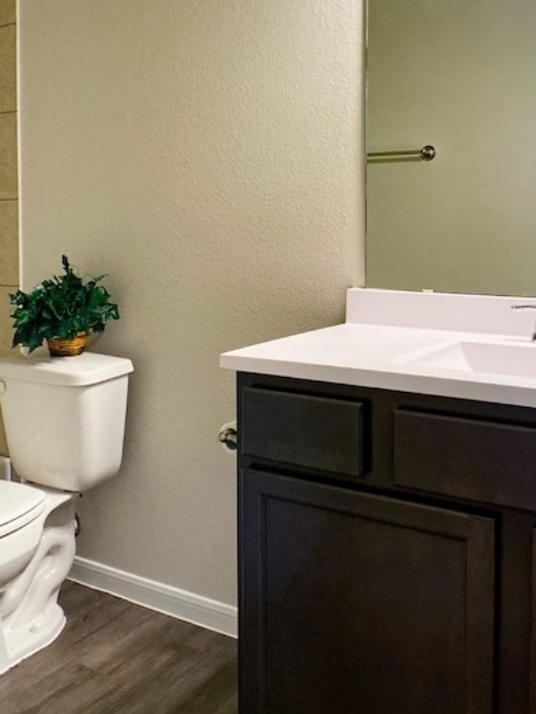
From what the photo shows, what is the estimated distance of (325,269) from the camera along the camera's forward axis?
1.90 m

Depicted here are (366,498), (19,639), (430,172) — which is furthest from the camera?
(19,639)

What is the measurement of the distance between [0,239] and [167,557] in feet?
3.86

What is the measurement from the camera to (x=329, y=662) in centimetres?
139

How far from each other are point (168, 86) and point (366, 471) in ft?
4.29

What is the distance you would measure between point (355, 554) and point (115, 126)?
1.47 m

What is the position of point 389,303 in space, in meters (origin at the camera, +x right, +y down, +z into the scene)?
(0.28, -0.13, 1.81)

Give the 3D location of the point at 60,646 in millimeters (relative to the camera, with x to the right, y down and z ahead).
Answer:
(-560, 778, 2118)

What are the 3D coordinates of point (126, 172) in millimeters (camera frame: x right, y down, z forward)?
(-413, -537, 2215)

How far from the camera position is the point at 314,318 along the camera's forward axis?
1930 millimetres

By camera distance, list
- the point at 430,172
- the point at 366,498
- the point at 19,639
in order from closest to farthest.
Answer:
the point at 366,498, the point at 430,172, the point at 19,639

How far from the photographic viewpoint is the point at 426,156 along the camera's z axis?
1.76m

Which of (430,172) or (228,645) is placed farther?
(228,645)

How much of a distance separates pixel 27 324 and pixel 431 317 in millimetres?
1091

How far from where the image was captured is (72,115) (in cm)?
231

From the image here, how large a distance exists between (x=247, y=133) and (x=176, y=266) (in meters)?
0.42

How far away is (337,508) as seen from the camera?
4.41 ft

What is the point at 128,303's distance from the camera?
2267 millimetres

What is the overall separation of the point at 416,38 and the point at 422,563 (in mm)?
1166

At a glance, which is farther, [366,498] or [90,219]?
[90,219]

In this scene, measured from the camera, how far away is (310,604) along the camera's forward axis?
1.40 meters

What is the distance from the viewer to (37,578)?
2.17 meters

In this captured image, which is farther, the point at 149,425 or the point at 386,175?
the point at 149,425
